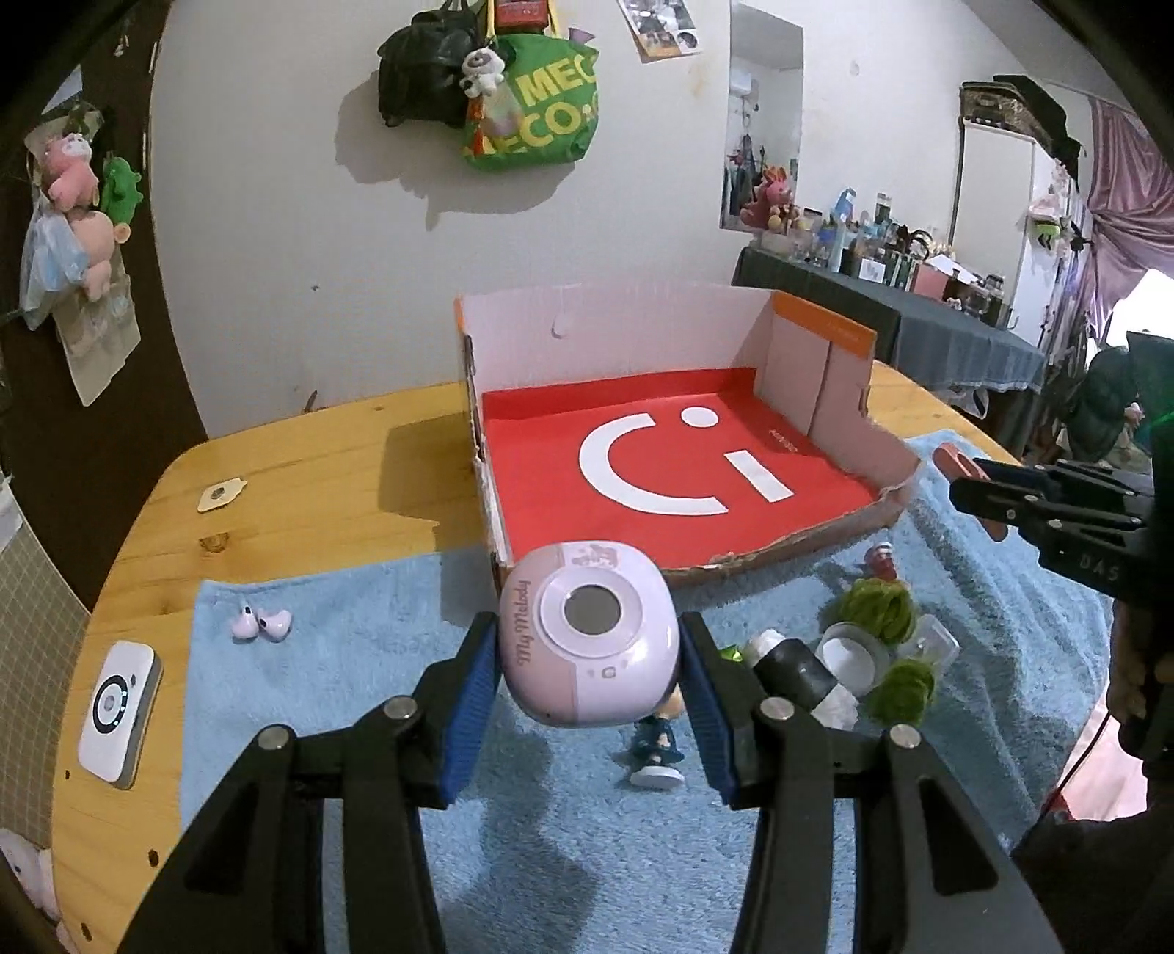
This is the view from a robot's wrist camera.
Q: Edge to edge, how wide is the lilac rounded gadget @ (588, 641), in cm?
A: My estimate is 4.4cm.
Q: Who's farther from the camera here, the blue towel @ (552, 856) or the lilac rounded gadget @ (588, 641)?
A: The blue towel is farther.
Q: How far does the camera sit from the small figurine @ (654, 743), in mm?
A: About 155mm from the camera.
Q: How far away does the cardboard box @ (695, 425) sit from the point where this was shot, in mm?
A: Approximately 362mm.
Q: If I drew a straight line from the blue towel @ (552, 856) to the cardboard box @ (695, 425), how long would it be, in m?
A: Just about 0.321m.
